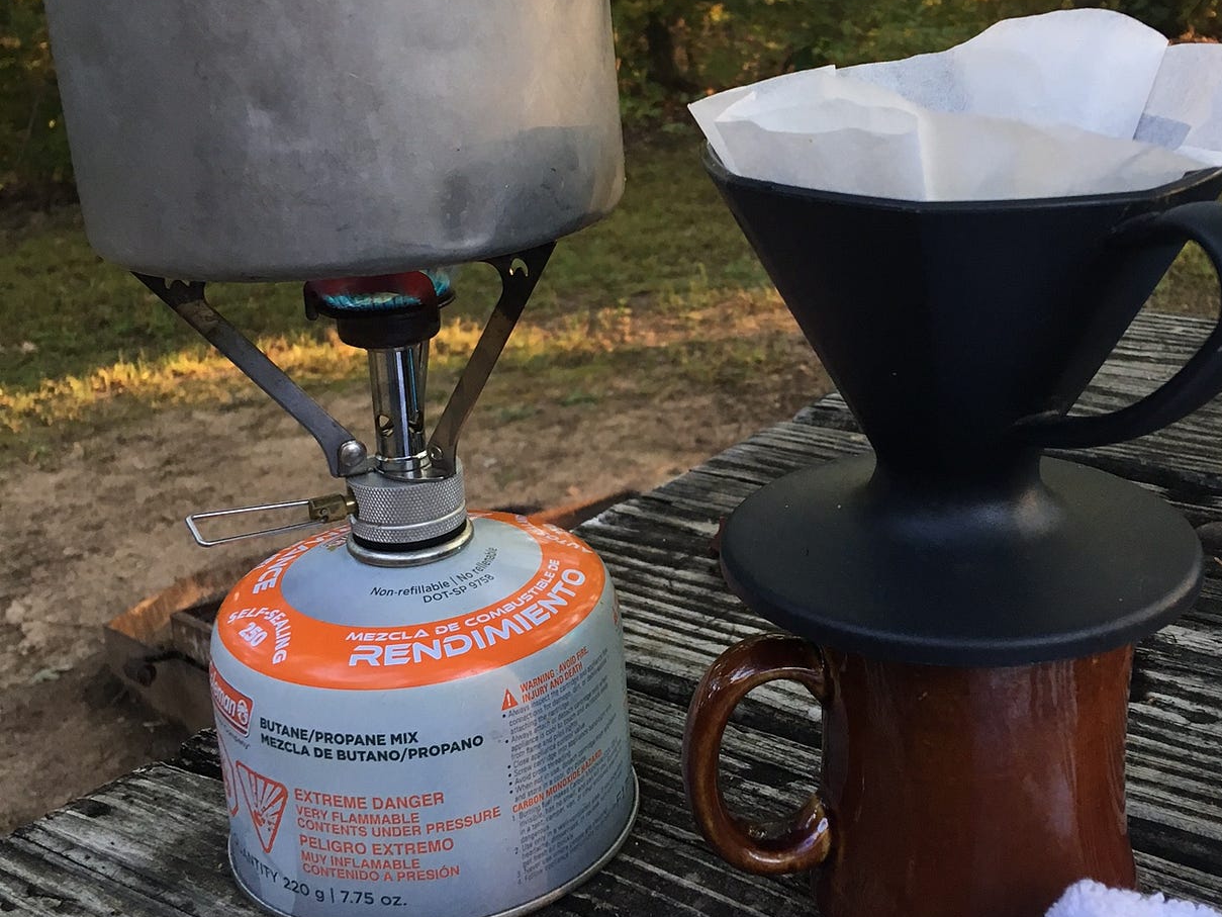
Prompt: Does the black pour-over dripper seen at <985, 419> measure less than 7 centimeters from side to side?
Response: no

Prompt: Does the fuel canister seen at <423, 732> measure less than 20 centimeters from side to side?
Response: yes

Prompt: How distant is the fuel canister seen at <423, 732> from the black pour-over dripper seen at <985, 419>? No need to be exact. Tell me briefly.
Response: It's about 17 centimeters.

